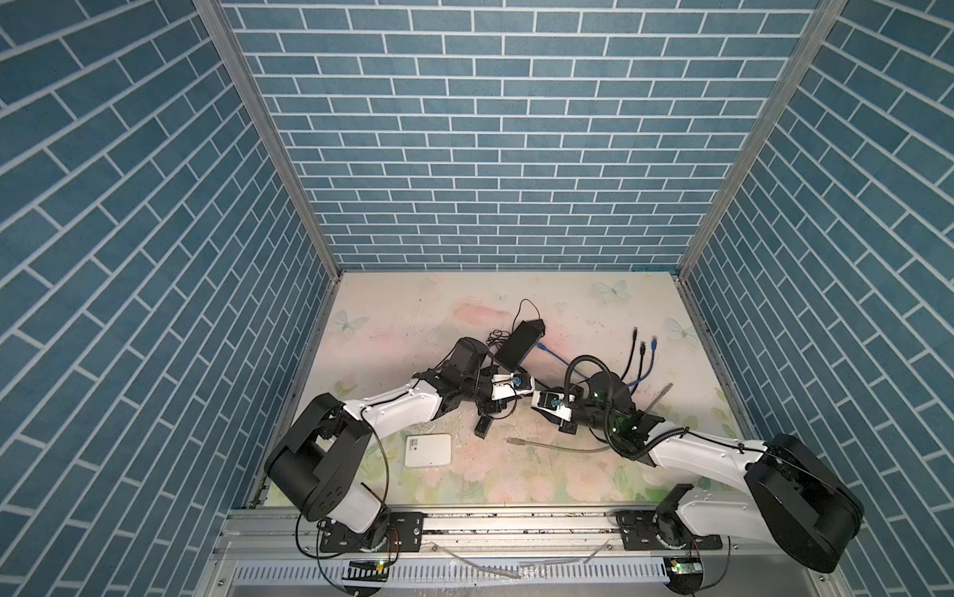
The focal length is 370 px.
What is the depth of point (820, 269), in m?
0.747
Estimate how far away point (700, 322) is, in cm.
117.7
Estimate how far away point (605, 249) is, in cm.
121.2
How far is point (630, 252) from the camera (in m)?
1.231
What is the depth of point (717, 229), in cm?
111.0
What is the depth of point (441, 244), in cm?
120.1
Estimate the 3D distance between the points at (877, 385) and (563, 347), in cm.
63.4
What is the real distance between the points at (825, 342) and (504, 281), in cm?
82.0
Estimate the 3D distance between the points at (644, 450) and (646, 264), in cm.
79.8
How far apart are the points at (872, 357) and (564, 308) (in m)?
0.683
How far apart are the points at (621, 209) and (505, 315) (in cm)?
47.2
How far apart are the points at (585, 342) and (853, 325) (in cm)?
56.6
